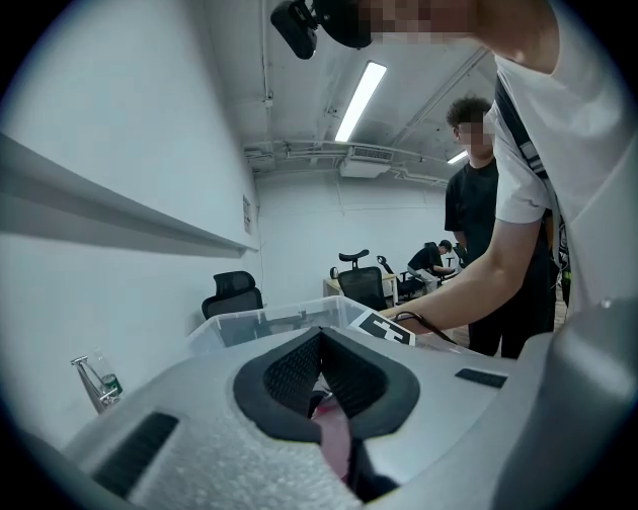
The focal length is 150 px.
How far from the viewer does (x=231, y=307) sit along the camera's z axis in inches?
36.72

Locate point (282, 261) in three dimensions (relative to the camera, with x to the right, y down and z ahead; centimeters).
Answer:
(-63.9, 11.4, 260.5)

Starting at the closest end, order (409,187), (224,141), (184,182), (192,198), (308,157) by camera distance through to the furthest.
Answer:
(184,182), (192,198), (224,141), (308,157), (409,187)

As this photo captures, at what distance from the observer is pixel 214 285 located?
1148 mm

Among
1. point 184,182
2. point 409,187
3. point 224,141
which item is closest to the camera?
point 184,182

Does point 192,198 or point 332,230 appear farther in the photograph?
point 332,230

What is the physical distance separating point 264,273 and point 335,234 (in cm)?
145.1

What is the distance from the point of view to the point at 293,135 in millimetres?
2007

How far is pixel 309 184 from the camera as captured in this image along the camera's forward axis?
2750mm

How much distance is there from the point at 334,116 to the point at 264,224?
1.979m

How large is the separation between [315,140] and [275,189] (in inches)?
43.99

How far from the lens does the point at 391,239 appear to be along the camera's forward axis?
302.5 cm

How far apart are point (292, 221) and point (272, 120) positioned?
5.270ft

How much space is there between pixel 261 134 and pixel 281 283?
2.346m

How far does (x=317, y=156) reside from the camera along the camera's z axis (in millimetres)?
2358

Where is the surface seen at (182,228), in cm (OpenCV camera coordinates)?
(-81.4, -16.2, 73.3)

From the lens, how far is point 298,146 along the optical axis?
2.182 metres

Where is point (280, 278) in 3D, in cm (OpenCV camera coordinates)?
(-67.3, 41.2, 258.2)

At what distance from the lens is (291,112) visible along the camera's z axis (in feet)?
5.240

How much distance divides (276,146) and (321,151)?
74.0 centimetres

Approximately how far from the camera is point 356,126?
6.625 feet

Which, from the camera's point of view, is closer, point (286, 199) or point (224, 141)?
point (224, 141)
